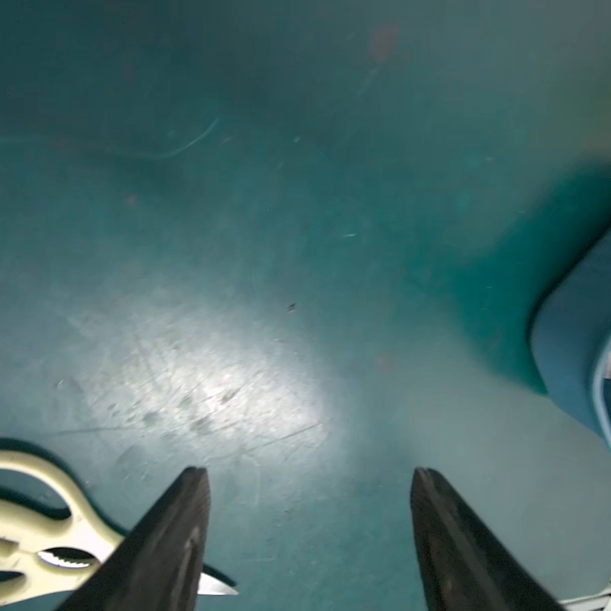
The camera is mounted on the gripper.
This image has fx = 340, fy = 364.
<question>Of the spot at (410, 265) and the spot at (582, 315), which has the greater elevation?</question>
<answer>the spot at (582, 315)</answer>
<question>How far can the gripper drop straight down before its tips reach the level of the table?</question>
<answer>~4.6 in</answer>
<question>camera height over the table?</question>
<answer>~7.3 in</answer>
